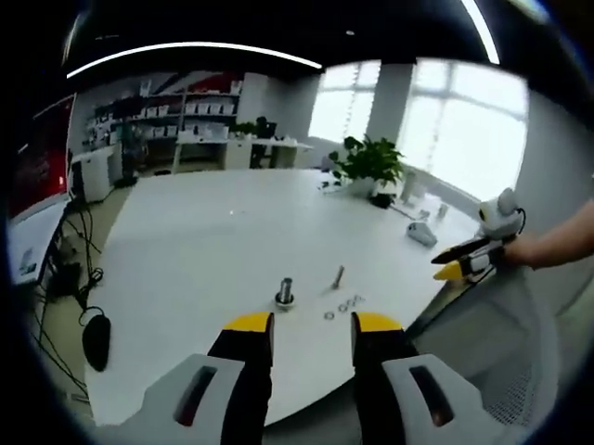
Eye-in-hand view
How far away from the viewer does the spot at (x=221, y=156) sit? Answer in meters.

About 3.291 m.

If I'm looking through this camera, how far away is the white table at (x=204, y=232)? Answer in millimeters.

About 506 mm.

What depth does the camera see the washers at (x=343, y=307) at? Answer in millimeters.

About 373 mm.

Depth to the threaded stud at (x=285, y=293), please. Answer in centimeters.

About 33.1 cm.

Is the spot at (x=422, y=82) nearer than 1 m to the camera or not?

No.

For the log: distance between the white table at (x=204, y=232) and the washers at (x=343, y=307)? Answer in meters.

About 0.419 m.

